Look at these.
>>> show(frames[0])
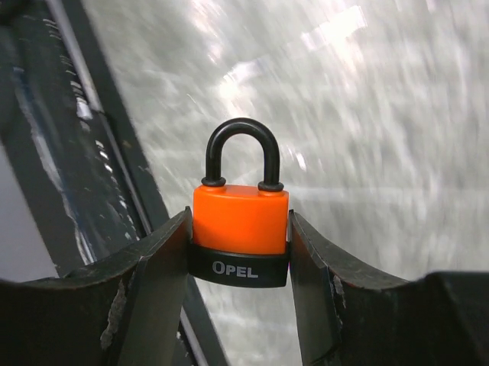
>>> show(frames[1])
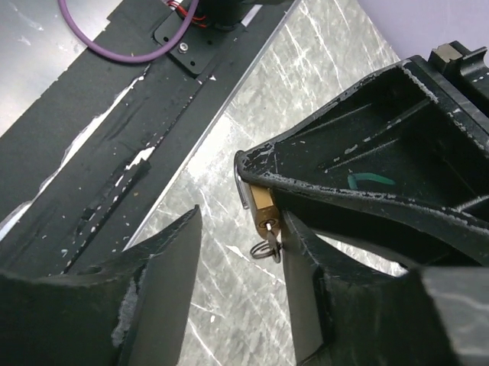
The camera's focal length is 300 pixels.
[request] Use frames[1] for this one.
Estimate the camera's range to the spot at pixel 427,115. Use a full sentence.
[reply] The distance from the camera to the spot at pixel 427,115 is 11.3 centimeters.
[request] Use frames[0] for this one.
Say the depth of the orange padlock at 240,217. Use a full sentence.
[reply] The estimated depth of the orange padlock at 240,217 from the camera is 12.7 centimeters.
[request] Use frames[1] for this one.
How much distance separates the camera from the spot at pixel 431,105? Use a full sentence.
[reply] The spot at pixel 431,105 has a depth from the camera of 10.8 centimeters.
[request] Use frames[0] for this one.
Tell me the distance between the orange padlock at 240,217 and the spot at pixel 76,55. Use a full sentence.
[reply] The vector from the orange padlock at 240,217 to the spot at pixel 76,55 has a length of 26.8 centimeters.
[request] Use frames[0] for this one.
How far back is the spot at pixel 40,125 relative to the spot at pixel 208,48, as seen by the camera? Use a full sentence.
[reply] With the spot at pixel 208,48 set to zero depth, the spot at pixel 40,125 sits at 5.3 centimeters.
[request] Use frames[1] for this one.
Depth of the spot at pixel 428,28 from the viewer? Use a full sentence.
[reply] The spot at pixel 428,28 sits 56.4 centimeters from the camera.
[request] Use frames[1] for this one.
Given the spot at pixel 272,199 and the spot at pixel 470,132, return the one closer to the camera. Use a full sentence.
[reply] Comparing the spot at pixel 272,199 with the spot at pixel 470,132, the nearer to the camera is the spot at pixel 470,132.
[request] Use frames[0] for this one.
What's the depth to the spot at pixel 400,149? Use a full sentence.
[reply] The scene depth at the spot at pixel 400,149 is 22.2 centimeters.
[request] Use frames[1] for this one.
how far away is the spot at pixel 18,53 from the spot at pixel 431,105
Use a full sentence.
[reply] distance from the spot at pixel 431,105 to the spot at pixel 18,53 is roughly 35.3 centimeters
